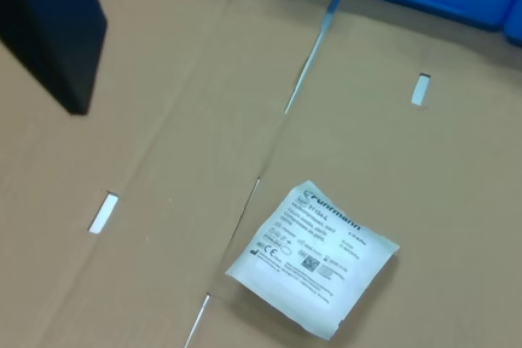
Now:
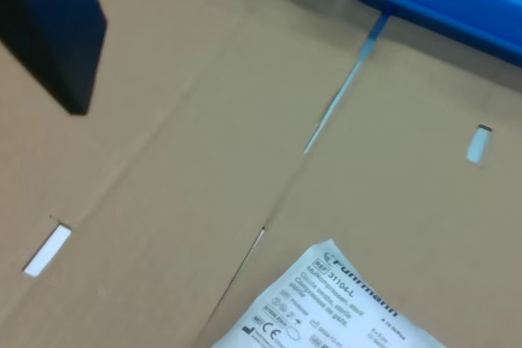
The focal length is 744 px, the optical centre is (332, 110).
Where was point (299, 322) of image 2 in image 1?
[289, 242]
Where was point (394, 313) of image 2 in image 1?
[358, 227]
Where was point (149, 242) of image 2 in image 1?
[176, 197]
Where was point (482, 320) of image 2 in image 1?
[428, 224]
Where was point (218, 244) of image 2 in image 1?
[226, 193]
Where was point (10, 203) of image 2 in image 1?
[70, 181]
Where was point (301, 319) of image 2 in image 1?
[291, 240]
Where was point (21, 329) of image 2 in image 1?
[94, 270]
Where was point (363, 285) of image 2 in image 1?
[334, 211]
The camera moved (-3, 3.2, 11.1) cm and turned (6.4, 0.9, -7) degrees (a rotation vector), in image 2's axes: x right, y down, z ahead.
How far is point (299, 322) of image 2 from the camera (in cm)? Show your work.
In image 1: (289, 242)
Lens distortion: small
With the camera's turn undone = (289, 242) rotated by (-6.4, -0.9, 7) degrees = (255, 323)
Disparity in x = 255 - 299 = -44 px
Pixels from centre = 255 - 332 = -77 px
Depth = (focal length * move right - pixels from centre * move ahead) / disparity = (744 * (-3) - (-77) * 11.1) / (-44) = (-2232 - (-854.7)) / (-44) = -1377.3 / (-44) = 31.3 cm
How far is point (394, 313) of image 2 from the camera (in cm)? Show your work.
In image 1: (358, 227)
Lens distortion: small
With the camera's turn undone = (358, 227) rotated by (-6.4, -0.9, 7) degrees = (327, 315)
Disparity in x = 327 - 394 = -67 px
Pixels from centre = 327 - 332 = -5 px
Depth = (focal length * move right - pixels from centre * move ahead) / disparity = (744 * (-3) - (-5) * 11.1) / (-67) = (-2232 - (-55.5)) / (-67) = -2176.5 / (-67) = 32.5 cm
